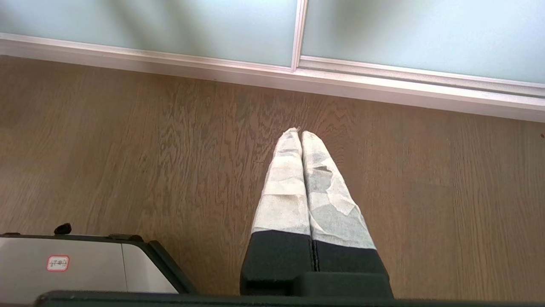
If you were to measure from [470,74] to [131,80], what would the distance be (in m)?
0.897

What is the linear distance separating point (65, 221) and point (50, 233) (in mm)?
46

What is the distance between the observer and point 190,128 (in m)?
0.761

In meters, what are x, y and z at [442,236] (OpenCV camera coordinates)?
(0.429, 0.208, 0.694)

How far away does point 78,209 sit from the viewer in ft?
2.294

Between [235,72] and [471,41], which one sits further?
[235,72]

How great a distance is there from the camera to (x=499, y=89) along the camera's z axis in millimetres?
702

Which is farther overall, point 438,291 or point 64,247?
point 438,291

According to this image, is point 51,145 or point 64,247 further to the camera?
point 51,145

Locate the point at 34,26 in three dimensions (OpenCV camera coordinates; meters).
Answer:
(-0.614, -0.328, 0.695)

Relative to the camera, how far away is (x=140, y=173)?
0.726 metres

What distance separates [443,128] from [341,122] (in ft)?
0.941

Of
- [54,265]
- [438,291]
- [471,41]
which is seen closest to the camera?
[54,265]

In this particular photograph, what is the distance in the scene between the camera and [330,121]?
30.20 inches

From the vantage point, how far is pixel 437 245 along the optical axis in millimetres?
689

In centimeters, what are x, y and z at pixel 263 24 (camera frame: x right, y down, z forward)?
(-2.2, -27.6, 57.9)

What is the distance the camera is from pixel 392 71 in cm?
66.9

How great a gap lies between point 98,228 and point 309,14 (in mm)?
707

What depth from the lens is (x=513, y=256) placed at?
0.688m

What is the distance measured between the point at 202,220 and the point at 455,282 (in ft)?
2.113

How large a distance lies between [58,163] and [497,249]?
1.172 m

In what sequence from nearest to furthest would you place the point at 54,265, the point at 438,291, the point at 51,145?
the point at 54,265 < the point at 438,291 < the point at 51,145

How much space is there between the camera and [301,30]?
1.902ft
